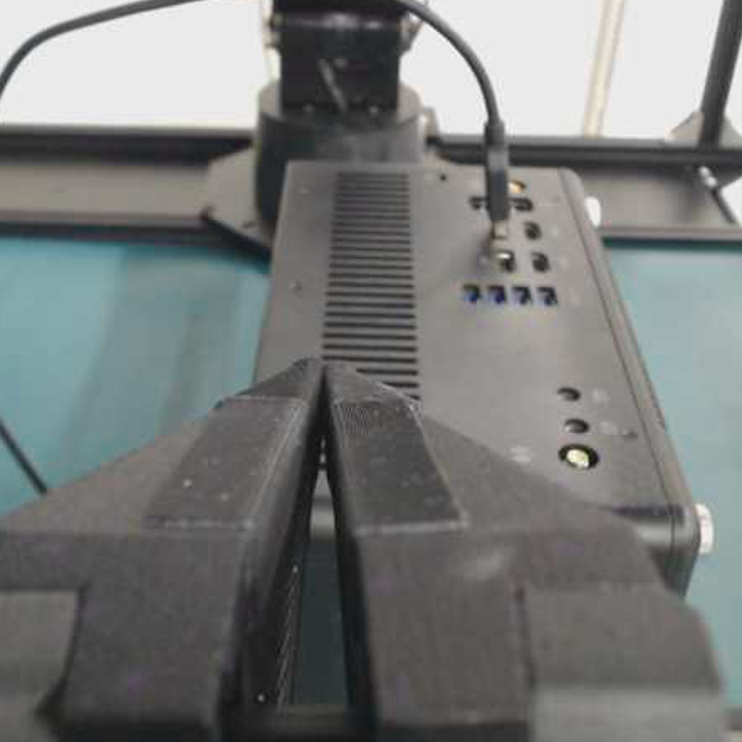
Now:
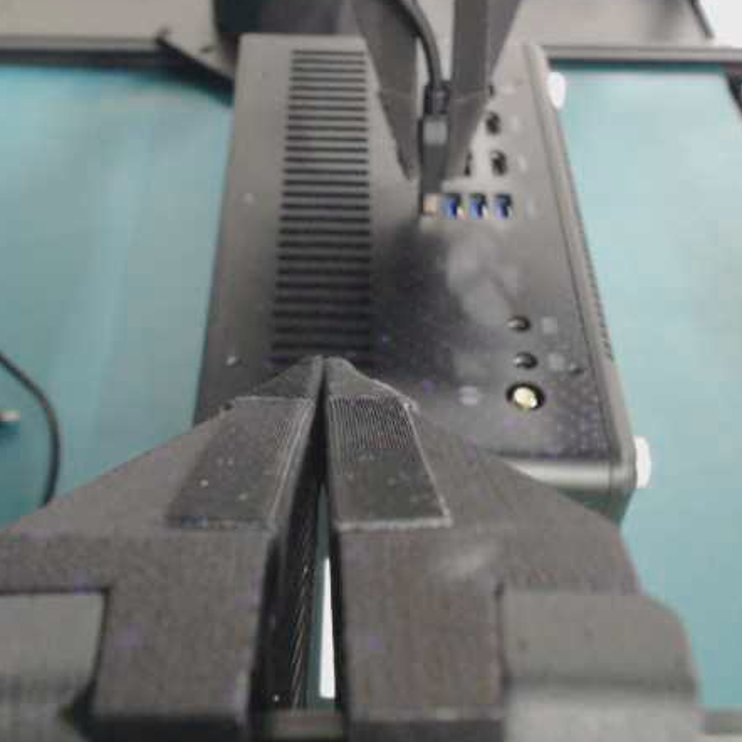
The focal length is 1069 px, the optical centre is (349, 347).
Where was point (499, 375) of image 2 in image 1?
[551, 437]
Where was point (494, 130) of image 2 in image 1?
[534, 236]
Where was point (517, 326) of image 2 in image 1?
[567, 397]
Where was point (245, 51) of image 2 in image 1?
[289, 175]
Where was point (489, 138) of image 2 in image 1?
[529, 242]
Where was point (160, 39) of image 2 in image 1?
[204, 216]
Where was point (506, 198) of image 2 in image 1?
[549, 291]
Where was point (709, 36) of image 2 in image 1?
[733, 222]
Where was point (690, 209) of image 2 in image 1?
[727, 371]
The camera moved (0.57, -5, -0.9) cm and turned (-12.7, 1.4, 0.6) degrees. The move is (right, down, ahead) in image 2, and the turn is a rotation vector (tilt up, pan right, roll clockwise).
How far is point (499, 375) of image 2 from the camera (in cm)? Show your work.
In image 1: (551, 437)
Lens distortion: small
Without the rotation = (551, 437) rotated by (12.7, -1.4, -0.6) degrees = (525, 197)
Disparity in y = 197 - 375 = -178 px
Pixels from centre = 197 - 347 = -150 px
Depth = (focal length × move down - pixels from centre × move ahead) / disparity = (1069 × (-5) - (-150) × (-0.9)) / (-178) = (-5345 - 135) / (-178) = -5480 / (-178) = 30.8 cm
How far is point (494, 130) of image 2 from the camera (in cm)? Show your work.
In image 1: (534, 236)
Lens distortion: small
Without the rotation = (534, 236) rotated by (12.7, -1.4, -0.6) degrees = (513, -14)
Disparity in y = -14 - 130 = -144 px
Pixels from centre = -14 - 347 = -361 px
Depth = (focal length × move down - pixels from centre × move ahead) / disparity = (1069 × (-5) - (-361) × (-0.9)) / (-144) = (-5345 - 324.9) / (-144) = -5669.9 / (-144) = 39.4 cm
